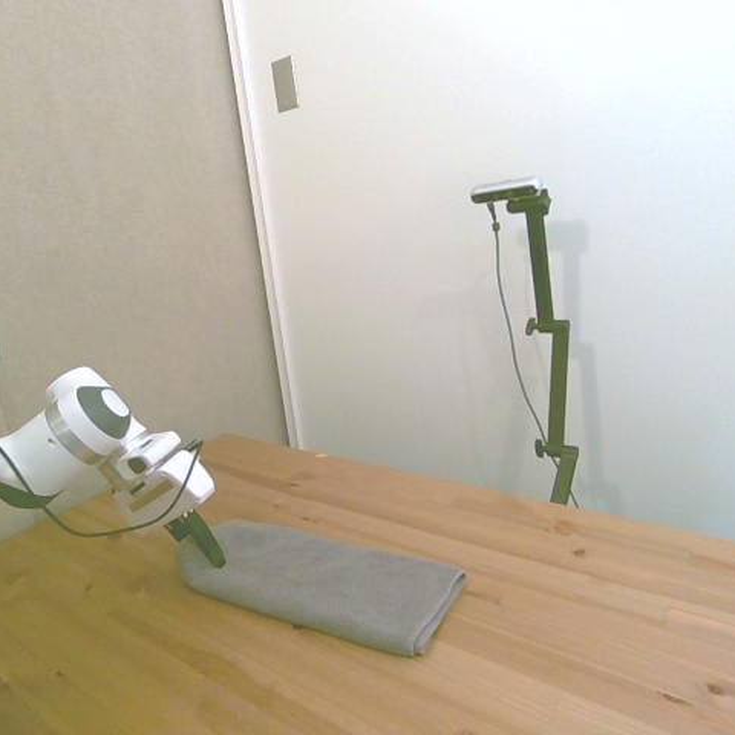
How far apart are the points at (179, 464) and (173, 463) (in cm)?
0.8
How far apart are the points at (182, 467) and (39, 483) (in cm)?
17.6
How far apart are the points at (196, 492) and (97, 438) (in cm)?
14.8
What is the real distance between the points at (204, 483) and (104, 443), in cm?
14.3
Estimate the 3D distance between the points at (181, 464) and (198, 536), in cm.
12.1
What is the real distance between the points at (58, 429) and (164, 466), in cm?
14.2
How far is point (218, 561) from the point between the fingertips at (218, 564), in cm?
1.9
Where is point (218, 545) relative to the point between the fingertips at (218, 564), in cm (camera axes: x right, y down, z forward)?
0.1, -3.0, -0.9
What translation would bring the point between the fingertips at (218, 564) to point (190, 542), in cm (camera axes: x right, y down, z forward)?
-4.0, -3.3, -0.4
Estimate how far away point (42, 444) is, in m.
0.74
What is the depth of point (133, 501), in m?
0.90
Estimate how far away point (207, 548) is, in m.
0.87
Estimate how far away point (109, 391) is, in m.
0.80
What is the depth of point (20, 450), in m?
0.74
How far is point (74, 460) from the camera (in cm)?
75.1
